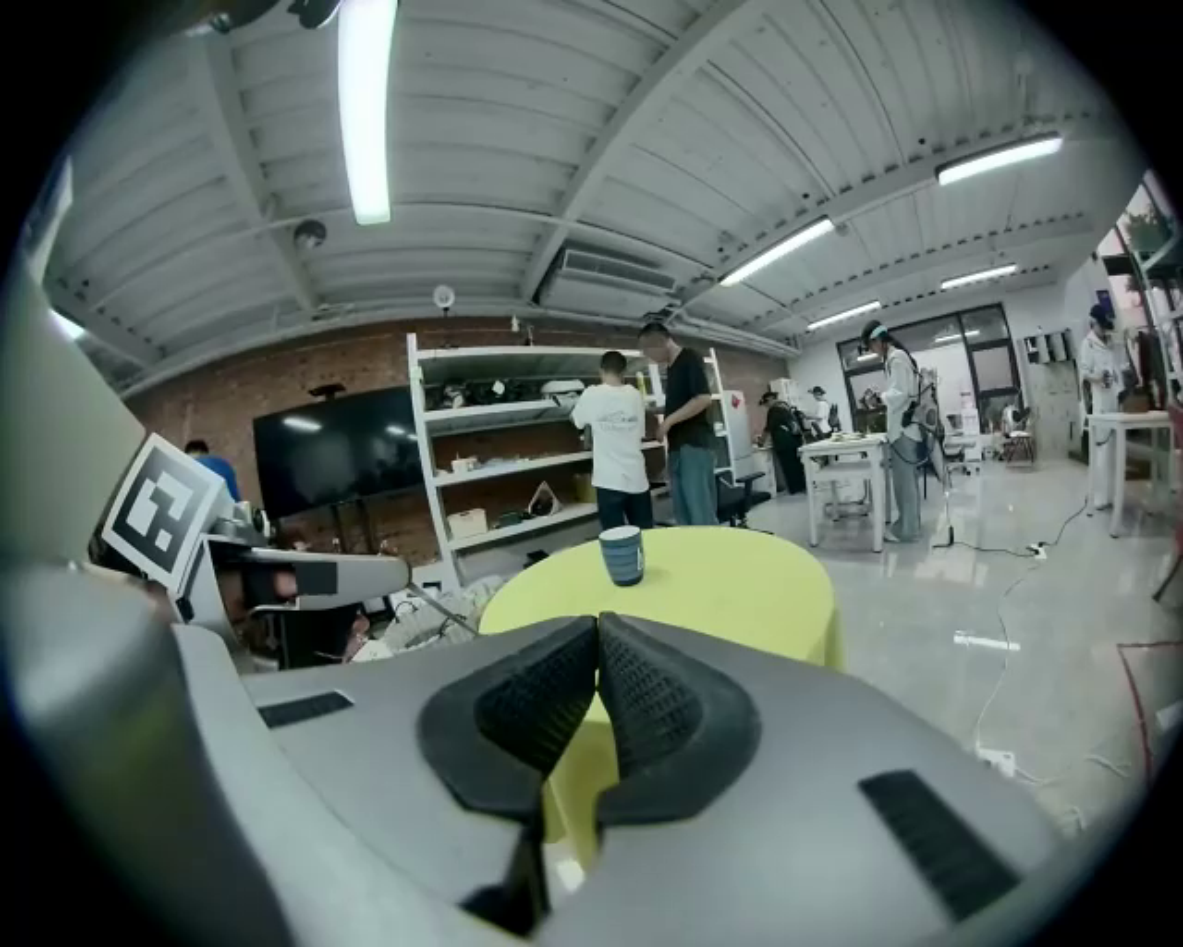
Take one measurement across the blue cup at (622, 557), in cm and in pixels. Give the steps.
Physical size ≈ 13.2 cm
Edges: (618, 528), (627, 585)
Size in pixels = √((627 − 618)² + (585 − 528)²) = 58 px
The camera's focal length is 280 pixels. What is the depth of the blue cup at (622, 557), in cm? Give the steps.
Distance = focal length × physical size / size in pixels = 280 × 13.2 / 58 = 63.7 cm
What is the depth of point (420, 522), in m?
2.746
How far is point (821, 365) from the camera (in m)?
6.327
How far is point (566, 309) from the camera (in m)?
3.491
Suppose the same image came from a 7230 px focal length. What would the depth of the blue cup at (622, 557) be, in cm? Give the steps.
Distance = focal length × physical size / size in pixels = 7230 × 13.2 / 58 = 1645.4 cm
